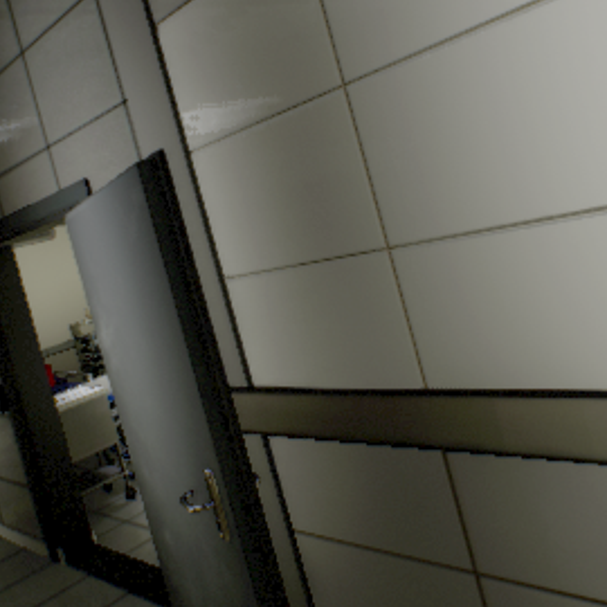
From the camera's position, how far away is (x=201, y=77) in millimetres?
2528

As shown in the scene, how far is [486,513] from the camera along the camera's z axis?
7.08ft

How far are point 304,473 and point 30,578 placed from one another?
2885 millimetres

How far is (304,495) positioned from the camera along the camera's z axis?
2.79 meters

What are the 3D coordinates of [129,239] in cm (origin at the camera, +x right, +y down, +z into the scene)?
(-59, -23, 242)

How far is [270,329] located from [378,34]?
1.15 metres

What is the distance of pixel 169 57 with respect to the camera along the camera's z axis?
8.63ft

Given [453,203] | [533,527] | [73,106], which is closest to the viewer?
[453,203]

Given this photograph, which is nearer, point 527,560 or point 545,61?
point 545,61

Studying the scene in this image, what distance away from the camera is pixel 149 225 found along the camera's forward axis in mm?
2166

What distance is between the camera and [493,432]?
6.52ft

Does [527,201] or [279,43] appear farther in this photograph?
[279,43]

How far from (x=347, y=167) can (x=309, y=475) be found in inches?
46.8

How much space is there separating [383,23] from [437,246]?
2.08 ft

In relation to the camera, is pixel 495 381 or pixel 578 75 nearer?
pixel 578 75

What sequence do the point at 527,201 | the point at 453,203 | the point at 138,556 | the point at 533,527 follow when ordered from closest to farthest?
the point at 527,201, the point at 453,203, the point at 533,527, the point at 138,556

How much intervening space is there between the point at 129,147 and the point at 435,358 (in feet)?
5.41

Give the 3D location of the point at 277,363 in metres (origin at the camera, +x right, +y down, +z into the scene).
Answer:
(-0.09, 0.20, 2.68)

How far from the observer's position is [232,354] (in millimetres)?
2825

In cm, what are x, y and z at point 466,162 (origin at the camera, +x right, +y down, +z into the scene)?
(43, -38, 184)

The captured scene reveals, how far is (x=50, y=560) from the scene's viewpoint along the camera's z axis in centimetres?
500

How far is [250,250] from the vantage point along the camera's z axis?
8.55ft

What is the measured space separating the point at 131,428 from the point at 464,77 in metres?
2.24
